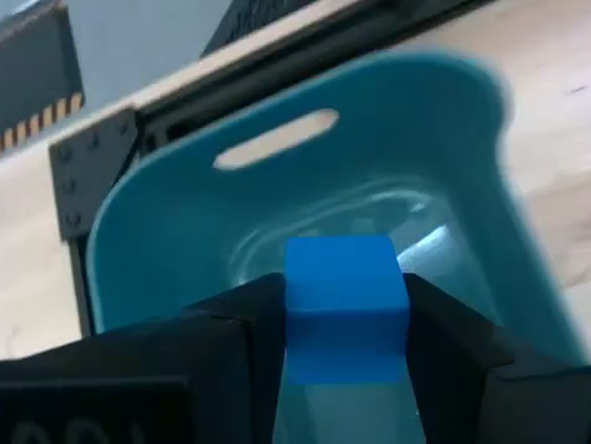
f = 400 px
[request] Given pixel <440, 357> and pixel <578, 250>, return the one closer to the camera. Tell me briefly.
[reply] Pixel <440, 357>, by the look of it.
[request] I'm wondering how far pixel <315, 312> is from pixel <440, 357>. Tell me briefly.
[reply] ~1.2 in
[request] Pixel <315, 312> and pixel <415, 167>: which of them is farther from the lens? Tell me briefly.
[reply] Pixel <415, 167>.
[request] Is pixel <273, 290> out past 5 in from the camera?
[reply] No.
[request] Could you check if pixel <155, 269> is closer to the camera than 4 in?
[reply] No.
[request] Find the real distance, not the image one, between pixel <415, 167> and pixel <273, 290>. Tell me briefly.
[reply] ~4.4 in
